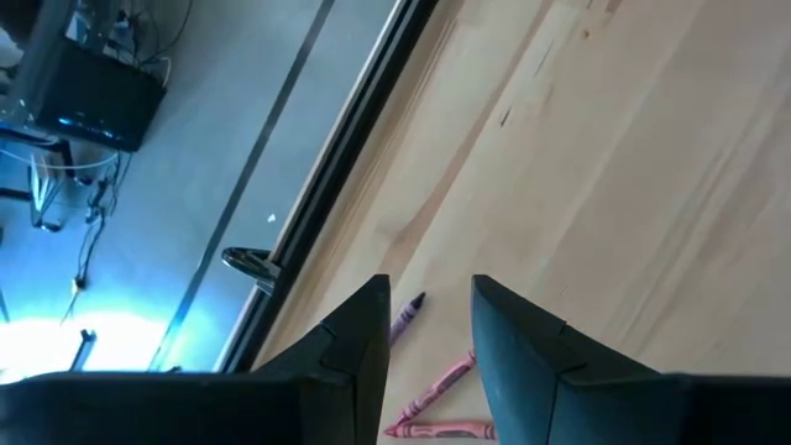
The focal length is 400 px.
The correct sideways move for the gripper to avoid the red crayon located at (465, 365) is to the left.
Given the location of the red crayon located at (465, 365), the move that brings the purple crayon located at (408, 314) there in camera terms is 1.5 in right, 1.1 in down and 1.1 in back.
